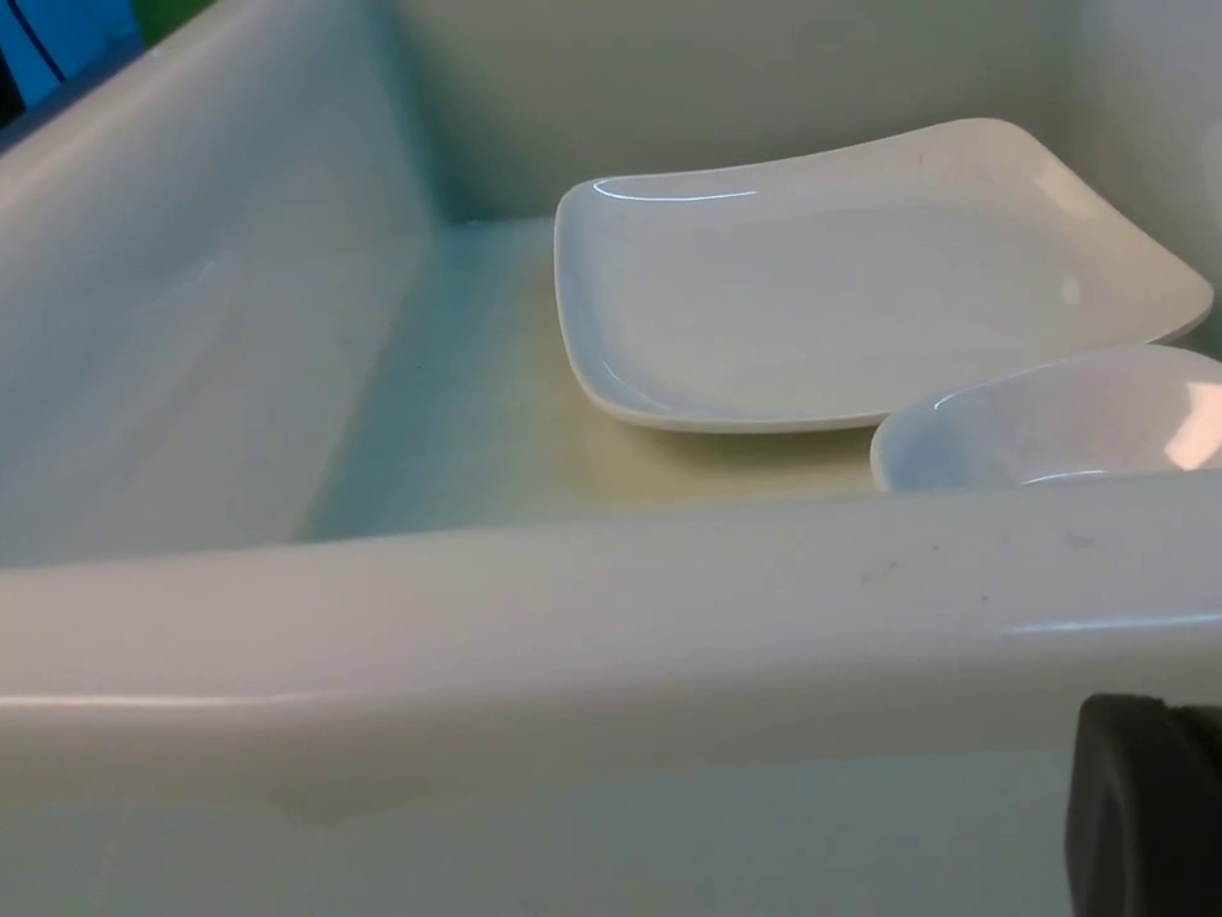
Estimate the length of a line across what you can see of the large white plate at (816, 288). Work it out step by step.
Actual size: about 24.0 cm
Opposite edges: (563, 330), (1146, 234)
Size in the image = sqrt((1146 - 563)^2 + (330 - 234)^2) = 591 px
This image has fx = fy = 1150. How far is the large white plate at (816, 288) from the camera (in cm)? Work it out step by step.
Distance from the camera = focal length * actual size / size in the image = 1150 * 24.0 / 591 = 46.7 cm
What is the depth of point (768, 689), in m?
0.131
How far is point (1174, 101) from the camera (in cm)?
43.6
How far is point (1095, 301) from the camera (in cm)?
45.8
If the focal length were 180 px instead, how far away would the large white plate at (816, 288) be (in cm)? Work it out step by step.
Distance from the camera = focal length * actual size / size in the image = 180 * 24.0 / 591 = 7.3 cm
